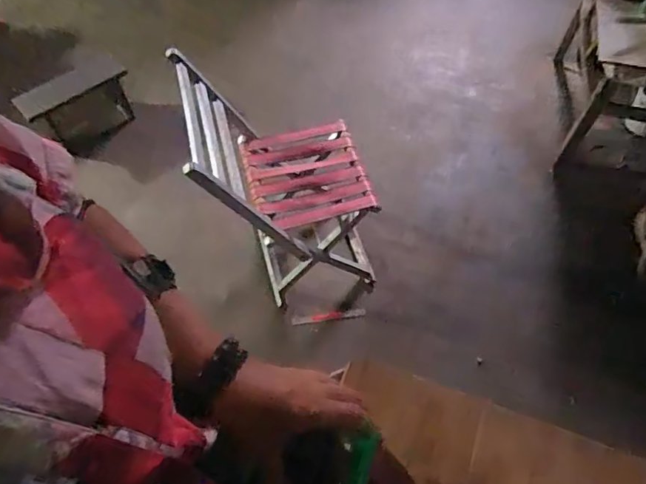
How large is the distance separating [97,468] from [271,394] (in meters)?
0.181

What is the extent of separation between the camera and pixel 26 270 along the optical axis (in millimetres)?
238

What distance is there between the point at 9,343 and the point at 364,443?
0.288 m

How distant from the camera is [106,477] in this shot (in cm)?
24.6

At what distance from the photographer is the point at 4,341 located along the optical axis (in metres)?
0.216

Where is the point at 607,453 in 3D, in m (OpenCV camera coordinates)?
(0.287, 0.214, 0.484)

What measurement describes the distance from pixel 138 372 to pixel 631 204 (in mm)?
1814

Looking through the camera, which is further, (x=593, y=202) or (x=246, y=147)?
(x=593, y=202)

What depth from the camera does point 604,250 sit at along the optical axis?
5.178 ft

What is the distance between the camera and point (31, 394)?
0.716 ft

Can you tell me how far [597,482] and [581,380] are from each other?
1.118m

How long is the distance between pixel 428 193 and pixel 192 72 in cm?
99.3

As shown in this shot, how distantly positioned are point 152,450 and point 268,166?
1156mm

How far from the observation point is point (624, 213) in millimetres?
1645

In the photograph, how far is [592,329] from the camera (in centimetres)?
150.9

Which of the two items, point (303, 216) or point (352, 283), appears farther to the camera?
point (352, 283)

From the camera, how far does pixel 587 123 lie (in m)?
1.844

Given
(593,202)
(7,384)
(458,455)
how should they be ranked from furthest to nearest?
(593,202) > (458,455) > (7,384)

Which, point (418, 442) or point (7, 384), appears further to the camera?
point (418, 442)

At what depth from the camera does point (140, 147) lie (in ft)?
6.957

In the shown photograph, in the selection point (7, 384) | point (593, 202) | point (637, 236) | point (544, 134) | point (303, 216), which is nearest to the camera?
point (7, 384)

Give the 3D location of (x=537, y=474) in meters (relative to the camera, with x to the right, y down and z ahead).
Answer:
(0.218, 0.236, 0.485)

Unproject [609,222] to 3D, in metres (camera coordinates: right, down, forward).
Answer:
(0.970, -0.068, 1.641)
